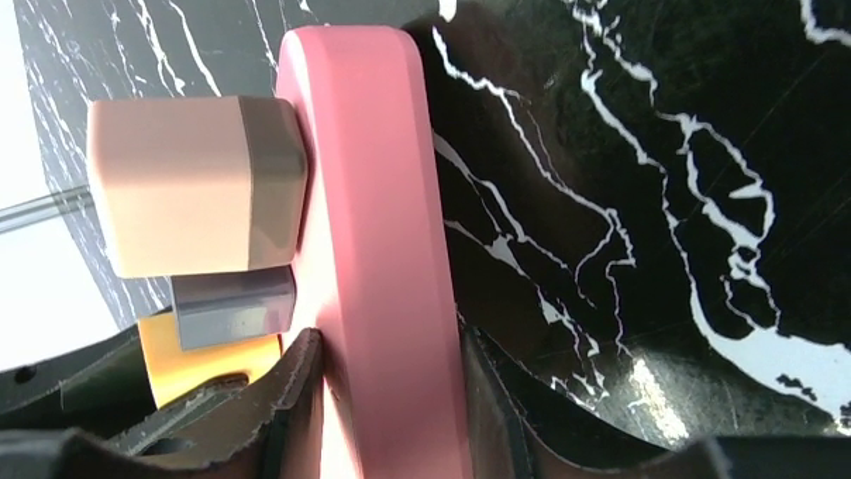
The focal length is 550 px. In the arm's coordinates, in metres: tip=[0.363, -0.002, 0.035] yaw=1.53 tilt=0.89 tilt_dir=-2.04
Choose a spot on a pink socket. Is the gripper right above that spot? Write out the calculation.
Pink socket: at (369, 262)
Spot straight below the gripper: (473, 295)
Offset right in the image ~ 0.004 m
Offset up in the image ~ 0.030 m
Image right, in the arm's axes = (cos(yaw), sin(yaw)) = (cos(1.53), sin(1.53)) = (0.041, 0.999)
Image up, in the arm's axes = (-sin(yaw), cos(yaw)) = (-0.999, 0.041)
Move = offset right * image right + offset up * image up = 0.004 * (0.041, 0.999) + 0.030 * (-0.999, 0.041) = (-0.030, 0.005) m
Target = tip + move = (0.363, -0.002) + (-0.030, 0.005) = (0.333, 0.003) m
Length of the move = sqrt((-0.030)**2 + 0.005**2) = 0.030 m
Lined up (within 0.02 m)? 0.030 >= 0.02, so no
